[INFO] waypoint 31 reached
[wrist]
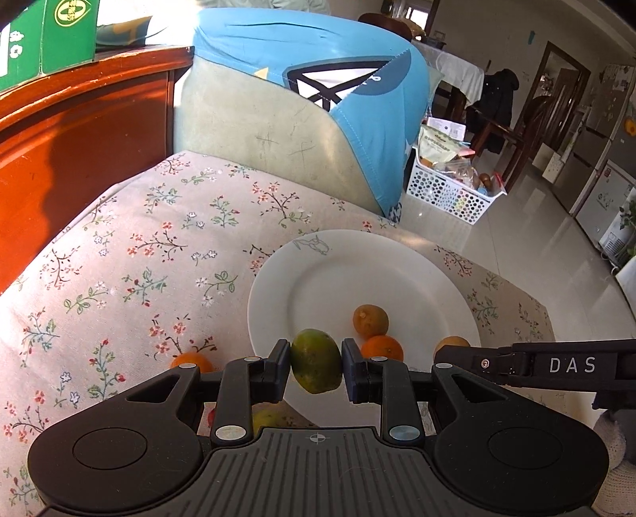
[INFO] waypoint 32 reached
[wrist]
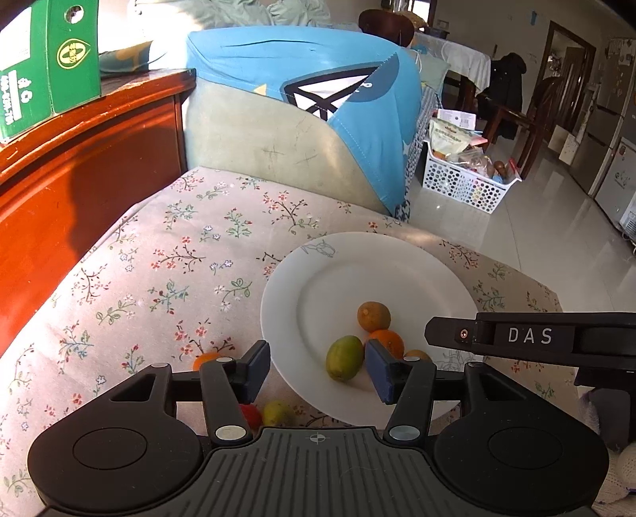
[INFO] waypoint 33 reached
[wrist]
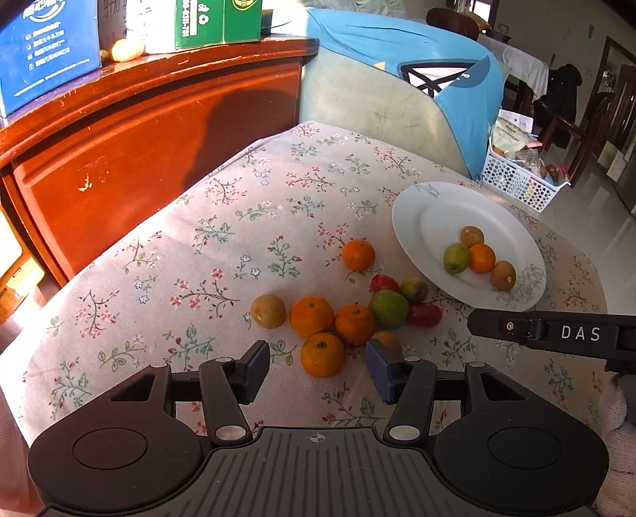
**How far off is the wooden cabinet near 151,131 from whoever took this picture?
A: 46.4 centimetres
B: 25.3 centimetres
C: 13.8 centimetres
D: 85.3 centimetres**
B

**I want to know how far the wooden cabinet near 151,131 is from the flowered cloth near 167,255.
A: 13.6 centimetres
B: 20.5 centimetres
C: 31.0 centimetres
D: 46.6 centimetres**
A

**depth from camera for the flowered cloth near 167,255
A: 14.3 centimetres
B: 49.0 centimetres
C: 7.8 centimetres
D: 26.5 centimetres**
D

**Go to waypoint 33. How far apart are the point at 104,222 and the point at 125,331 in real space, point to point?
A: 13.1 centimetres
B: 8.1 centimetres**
A

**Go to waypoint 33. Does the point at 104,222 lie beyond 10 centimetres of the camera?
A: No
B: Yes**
B

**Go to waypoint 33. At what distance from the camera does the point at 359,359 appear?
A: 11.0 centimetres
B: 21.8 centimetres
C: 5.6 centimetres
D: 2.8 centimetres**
B

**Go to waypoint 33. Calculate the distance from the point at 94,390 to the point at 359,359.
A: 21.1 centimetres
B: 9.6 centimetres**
A

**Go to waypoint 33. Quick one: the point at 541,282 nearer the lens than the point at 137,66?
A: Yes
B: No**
B

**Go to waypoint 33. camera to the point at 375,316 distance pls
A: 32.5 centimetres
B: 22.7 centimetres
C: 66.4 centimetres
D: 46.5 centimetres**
B

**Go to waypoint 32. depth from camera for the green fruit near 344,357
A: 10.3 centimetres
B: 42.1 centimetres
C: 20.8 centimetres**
C

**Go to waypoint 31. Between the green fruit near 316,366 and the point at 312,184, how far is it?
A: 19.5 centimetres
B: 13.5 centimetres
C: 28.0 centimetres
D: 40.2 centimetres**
C

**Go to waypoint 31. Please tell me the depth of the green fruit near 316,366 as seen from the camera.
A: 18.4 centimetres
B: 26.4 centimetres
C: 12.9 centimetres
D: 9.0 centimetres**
C

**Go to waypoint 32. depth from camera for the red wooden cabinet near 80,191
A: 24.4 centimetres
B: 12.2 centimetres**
A

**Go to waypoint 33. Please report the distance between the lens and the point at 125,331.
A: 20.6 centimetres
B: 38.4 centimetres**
A

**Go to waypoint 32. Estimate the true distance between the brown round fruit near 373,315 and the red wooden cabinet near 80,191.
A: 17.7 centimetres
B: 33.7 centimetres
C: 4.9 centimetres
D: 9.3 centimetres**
B

